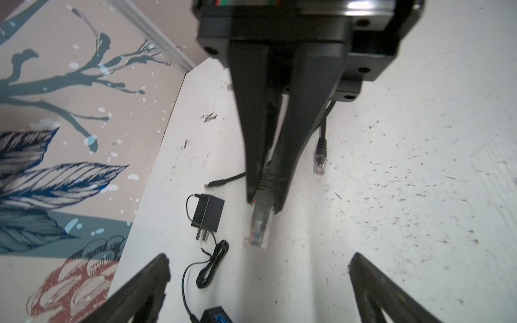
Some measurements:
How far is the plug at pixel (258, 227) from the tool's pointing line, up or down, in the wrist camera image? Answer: up: 14 mm
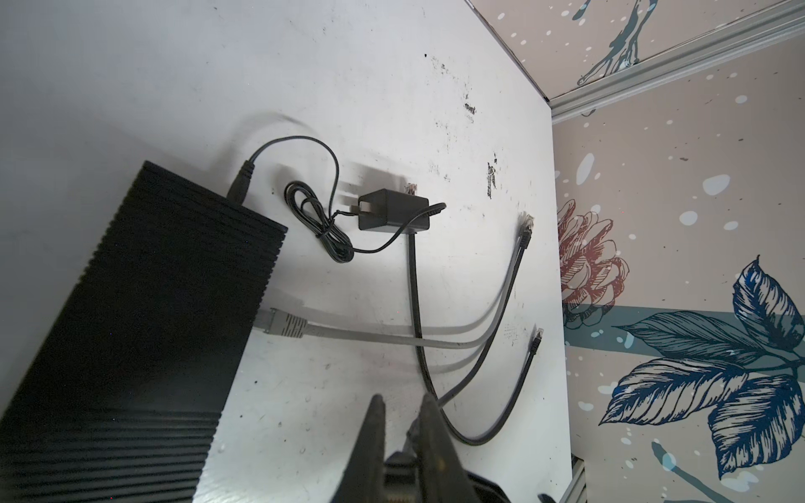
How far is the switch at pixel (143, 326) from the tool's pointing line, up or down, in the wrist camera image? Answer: up: 9 mm
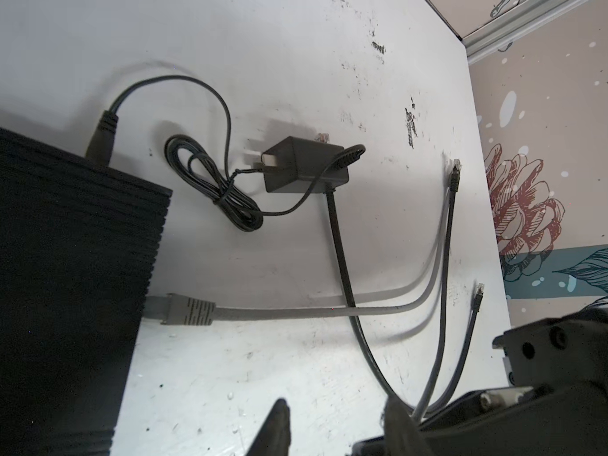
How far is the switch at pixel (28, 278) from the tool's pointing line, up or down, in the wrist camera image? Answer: up: 33 mm
